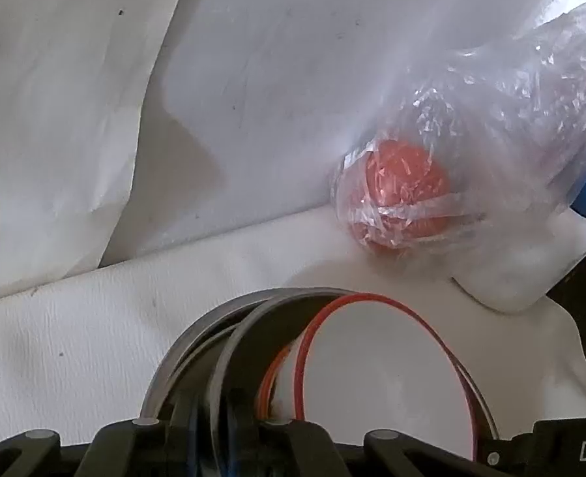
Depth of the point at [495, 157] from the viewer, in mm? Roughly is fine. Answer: 245 mm
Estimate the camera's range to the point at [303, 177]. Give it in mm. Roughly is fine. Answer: 294 mm
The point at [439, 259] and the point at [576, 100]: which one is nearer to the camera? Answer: The point at [576, 100]
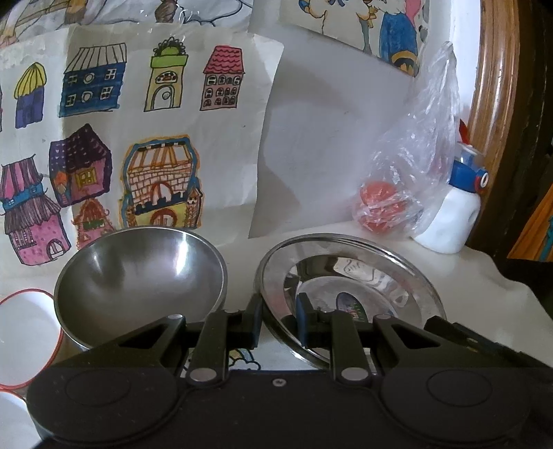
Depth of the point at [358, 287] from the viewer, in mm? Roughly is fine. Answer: 224 mm
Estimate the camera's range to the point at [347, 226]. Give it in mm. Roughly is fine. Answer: 359 mm
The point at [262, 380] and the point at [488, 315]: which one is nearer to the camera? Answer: The point at [262, 380]
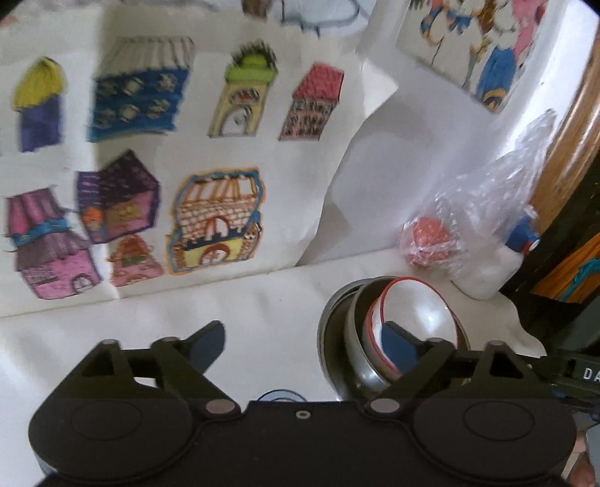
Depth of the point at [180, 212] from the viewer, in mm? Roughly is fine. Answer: 192 mm
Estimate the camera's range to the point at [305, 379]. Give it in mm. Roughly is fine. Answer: 223 mm
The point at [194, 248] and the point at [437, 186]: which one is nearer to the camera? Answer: The point at [194, 248]
